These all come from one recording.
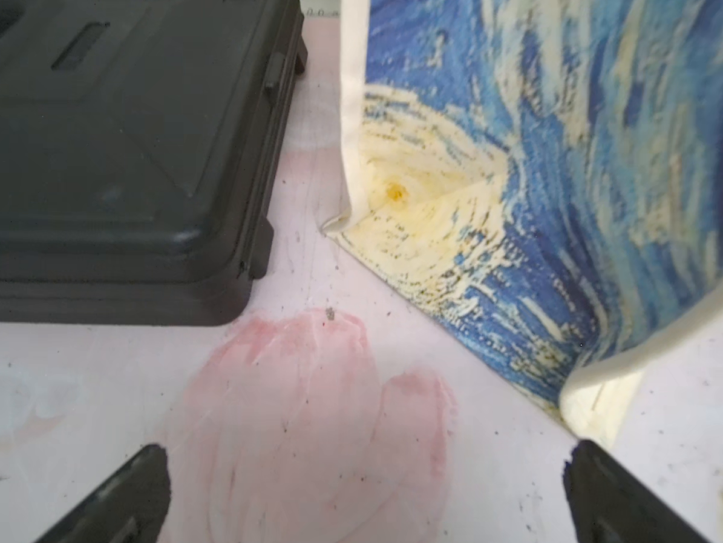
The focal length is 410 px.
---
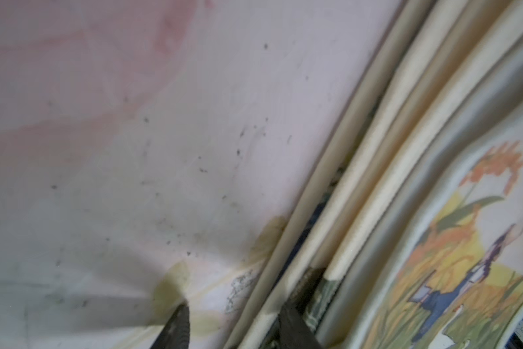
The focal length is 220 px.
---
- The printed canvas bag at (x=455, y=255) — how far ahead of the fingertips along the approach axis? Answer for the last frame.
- 37 mm ahead.
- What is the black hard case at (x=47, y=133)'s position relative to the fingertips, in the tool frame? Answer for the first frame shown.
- That's 128 mm to the left, 48 mm up and 100 mm forward.
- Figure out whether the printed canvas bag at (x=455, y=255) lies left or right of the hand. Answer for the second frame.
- The printed canvas bag at (x=455, y=255)? right.
